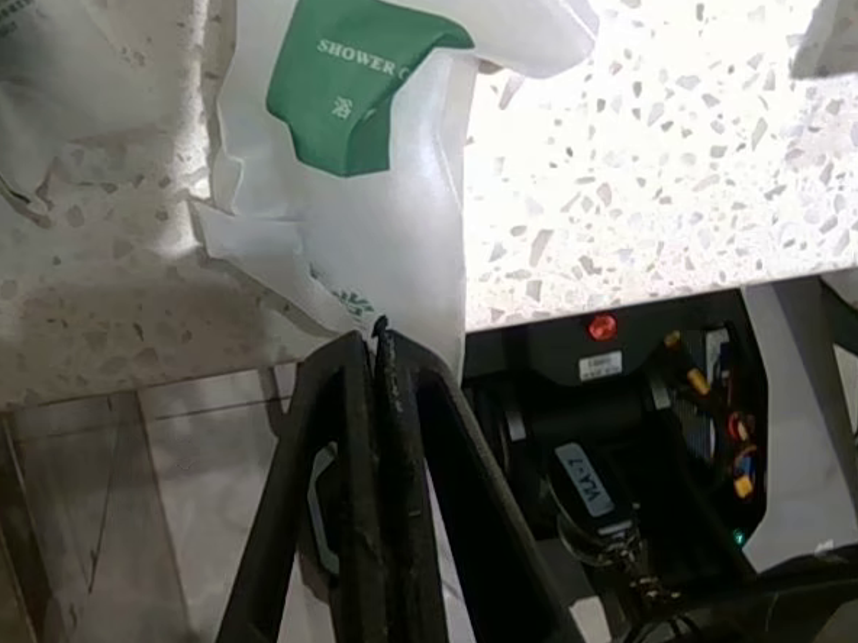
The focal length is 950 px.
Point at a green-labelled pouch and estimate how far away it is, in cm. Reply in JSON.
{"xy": [350, 138], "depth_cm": 14.4}
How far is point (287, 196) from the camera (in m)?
0.16
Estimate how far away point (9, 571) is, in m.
0.53
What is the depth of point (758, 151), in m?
0.19
